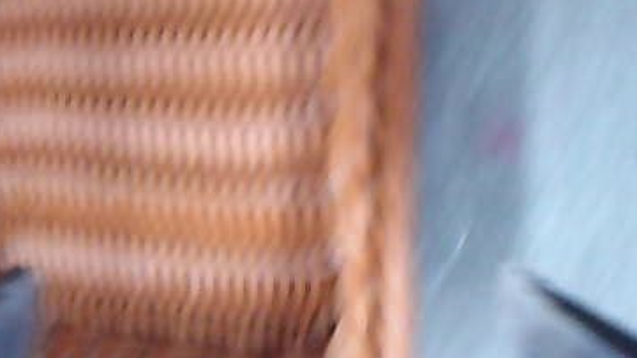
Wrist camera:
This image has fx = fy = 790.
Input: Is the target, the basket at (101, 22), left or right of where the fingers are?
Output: Left.
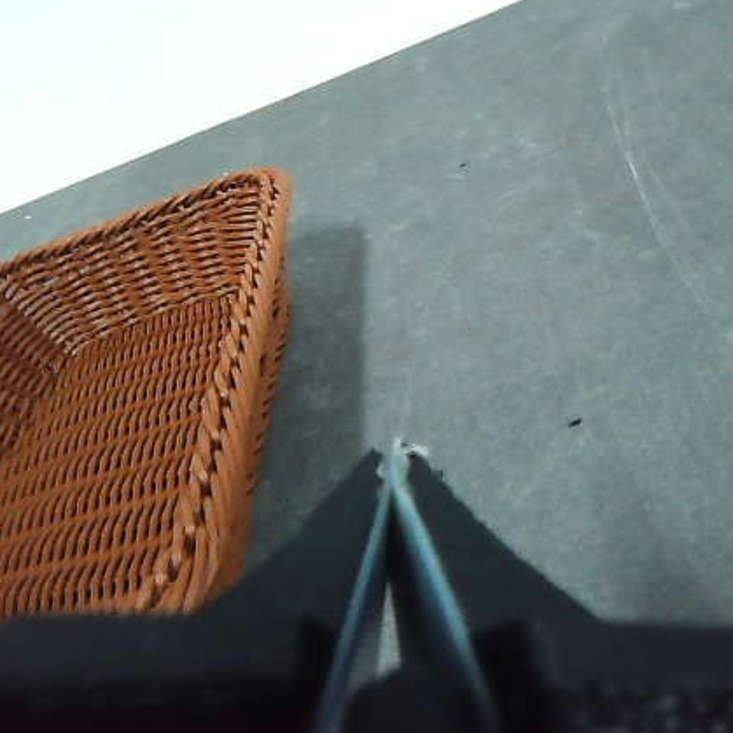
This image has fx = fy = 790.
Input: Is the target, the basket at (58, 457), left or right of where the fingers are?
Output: Left.
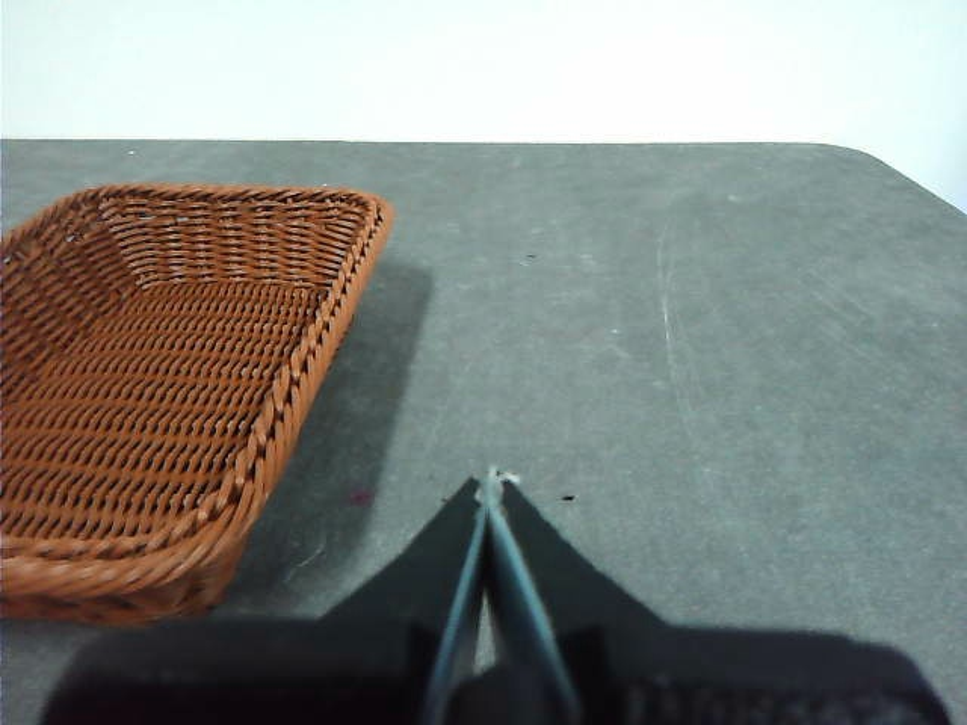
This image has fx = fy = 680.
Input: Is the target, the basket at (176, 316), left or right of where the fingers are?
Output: Left.
